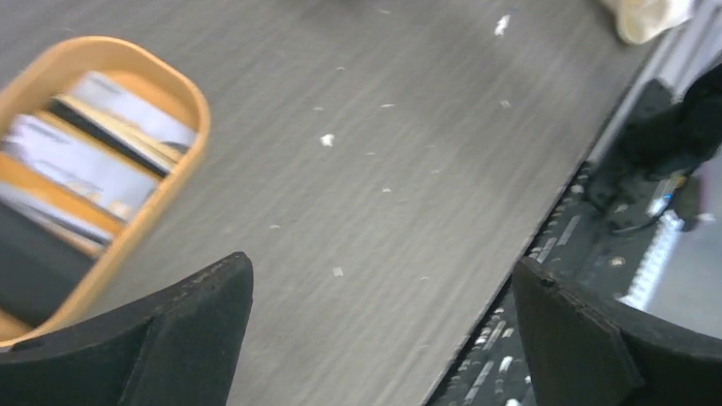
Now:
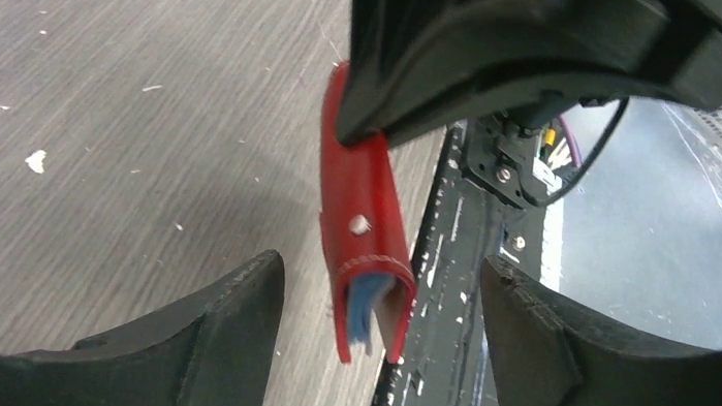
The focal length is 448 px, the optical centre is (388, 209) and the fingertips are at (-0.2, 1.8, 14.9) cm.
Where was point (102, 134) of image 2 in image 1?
[358, 129]
